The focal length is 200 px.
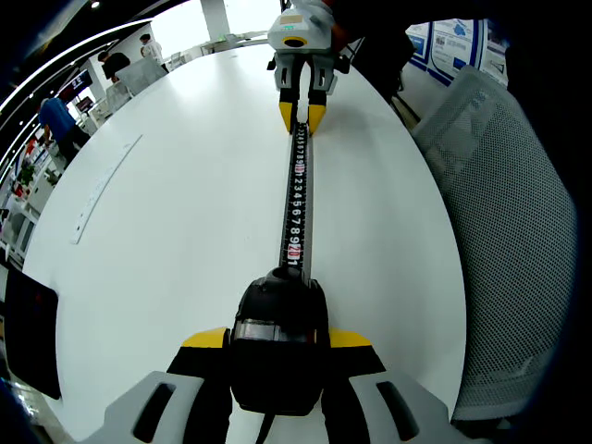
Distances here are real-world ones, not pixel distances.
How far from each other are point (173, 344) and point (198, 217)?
13.8 centimetres

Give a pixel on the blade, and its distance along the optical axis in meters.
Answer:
[298, 198], 0.206 meters

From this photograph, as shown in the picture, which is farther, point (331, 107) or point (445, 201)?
point (331, 107)

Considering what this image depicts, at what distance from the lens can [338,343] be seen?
0.273ft

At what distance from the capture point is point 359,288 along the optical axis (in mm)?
159

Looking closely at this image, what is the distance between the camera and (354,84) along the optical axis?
385mm

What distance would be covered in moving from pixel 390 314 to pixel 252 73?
2.329 feet

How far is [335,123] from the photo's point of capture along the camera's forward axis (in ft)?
0.911

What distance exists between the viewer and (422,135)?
25.4 cm

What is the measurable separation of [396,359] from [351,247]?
0.114m

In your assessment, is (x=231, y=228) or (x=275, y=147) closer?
(x=231, y=228)

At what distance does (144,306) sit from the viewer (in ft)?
0.522

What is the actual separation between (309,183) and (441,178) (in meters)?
0.214

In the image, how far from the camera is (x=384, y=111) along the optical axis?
0.306m

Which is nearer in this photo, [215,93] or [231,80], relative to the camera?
[215,93]

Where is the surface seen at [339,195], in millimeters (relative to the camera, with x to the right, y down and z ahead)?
(58, -42, 206)

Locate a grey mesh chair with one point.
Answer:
(518,240)

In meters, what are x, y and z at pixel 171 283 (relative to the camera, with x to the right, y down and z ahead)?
(-0.116, 0.049, 0.170)

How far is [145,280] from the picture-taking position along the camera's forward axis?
6.80 inches
